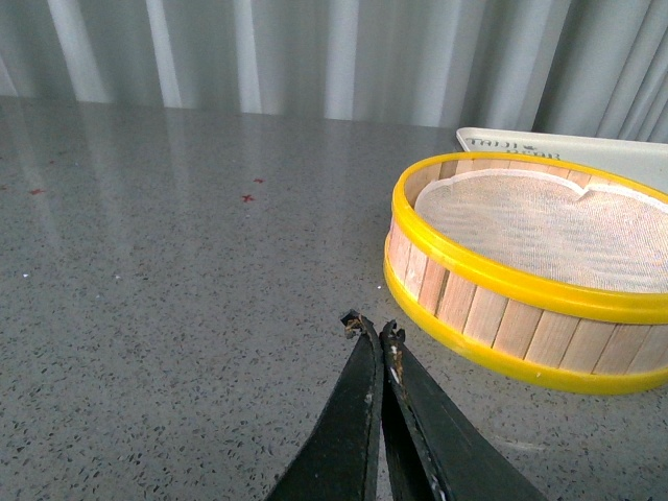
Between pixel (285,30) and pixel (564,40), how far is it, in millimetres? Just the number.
434
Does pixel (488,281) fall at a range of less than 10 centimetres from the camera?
No.
